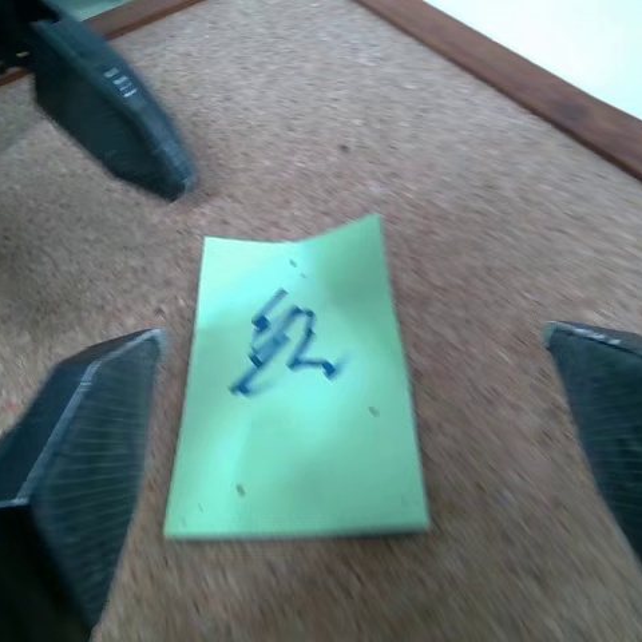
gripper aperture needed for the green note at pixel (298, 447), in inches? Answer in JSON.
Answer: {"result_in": 2.1}
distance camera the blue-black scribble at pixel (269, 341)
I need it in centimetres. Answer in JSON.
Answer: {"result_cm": 13.2}
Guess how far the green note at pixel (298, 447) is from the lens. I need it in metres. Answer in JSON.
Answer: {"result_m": 0.116}
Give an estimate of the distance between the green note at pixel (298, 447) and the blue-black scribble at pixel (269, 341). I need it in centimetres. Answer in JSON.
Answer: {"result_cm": 2.8}
